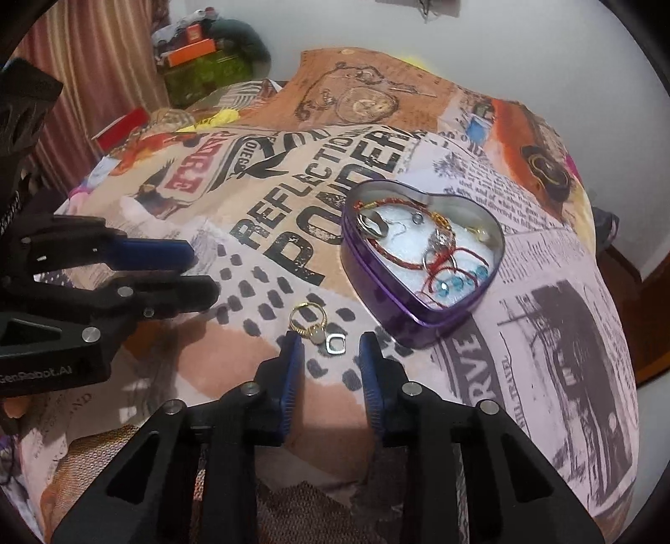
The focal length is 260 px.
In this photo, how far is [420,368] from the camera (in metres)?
0.114

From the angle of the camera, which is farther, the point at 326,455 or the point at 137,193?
the point at 137,193

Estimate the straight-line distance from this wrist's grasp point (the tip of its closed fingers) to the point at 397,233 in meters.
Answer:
0.073

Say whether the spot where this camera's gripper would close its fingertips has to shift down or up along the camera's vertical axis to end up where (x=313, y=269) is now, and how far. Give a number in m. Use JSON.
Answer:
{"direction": "up", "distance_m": 0.041}

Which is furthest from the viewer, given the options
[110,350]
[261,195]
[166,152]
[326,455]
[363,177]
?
[166,152]

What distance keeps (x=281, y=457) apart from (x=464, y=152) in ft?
1.314

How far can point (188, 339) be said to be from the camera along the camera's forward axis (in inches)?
4.53

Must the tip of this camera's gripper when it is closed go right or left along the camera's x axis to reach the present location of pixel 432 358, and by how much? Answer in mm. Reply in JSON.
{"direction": "right", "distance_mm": 52}

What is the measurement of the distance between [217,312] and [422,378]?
108mm

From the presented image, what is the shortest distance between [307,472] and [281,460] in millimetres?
11

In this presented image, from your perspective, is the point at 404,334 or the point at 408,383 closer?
the point at 408,383

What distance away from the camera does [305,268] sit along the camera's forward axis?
15.4 centimetres

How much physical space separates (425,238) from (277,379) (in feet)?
0.360

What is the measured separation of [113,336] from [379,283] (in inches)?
4.37

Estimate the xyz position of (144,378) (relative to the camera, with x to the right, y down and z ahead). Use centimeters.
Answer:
(-8.9, 5.0, 9.6)

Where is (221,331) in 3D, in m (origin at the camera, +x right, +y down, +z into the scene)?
(-0.053, 0.028, 0.120)

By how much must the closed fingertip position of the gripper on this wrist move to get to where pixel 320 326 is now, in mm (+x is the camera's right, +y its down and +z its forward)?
(-4, -11, 1)

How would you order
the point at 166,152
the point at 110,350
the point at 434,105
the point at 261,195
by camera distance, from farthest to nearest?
the point at 434,105, the point at 166,152, the point at 261,195, the point at 110,350

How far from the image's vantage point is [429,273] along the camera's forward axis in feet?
0.406

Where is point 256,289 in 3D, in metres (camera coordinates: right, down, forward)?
(-0.038, 0.007, 0.139)

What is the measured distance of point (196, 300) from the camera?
0.360ft

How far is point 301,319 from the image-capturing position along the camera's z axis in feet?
0.433

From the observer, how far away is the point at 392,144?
8.66 inches

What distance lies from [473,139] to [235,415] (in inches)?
21.09

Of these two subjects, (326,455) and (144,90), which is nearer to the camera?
(326,455)

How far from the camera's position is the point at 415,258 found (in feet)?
0.426

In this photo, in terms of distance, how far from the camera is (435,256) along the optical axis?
131 millimetres
